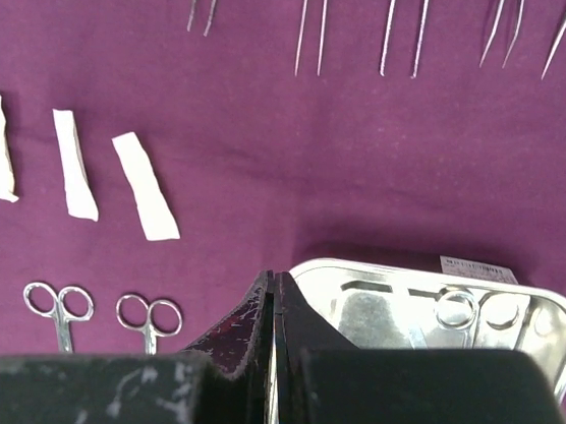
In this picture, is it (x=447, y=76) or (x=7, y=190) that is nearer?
(x=447, y=76)

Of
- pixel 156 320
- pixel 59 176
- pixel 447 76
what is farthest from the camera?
pixel 156 320

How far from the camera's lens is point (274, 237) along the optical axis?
0.25 meters

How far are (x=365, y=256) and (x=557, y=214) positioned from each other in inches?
4.29

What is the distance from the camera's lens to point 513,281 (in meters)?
0.21

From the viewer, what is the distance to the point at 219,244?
0.837 ft

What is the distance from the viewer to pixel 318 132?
0.23 metres

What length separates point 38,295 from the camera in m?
0.29

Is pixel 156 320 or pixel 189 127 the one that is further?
pixel 156 320

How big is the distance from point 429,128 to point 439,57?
1.42 inches

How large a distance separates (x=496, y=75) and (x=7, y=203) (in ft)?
1.01

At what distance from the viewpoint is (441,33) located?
0.20 m

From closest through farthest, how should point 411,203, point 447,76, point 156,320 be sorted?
point 447,76 → point 411,203 → point 156,320

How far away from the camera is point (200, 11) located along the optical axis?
215 millimetres

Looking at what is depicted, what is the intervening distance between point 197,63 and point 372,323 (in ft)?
0.63

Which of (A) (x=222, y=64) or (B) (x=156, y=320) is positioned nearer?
(A) (x=222, y=64)

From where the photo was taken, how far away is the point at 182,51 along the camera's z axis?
222 mm

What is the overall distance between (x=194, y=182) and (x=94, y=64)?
0.09 metres

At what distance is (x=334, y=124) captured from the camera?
0.730ft

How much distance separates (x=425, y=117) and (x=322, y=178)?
6.5 centimetres

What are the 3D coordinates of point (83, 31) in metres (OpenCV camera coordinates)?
(-0.112, -0.102, 0.226)

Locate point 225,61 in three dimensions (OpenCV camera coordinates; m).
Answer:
(-0.031, -0.083, 0.220)

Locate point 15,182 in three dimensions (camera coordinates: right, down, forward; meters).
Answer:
(-0.176, -0.019, 0.261)
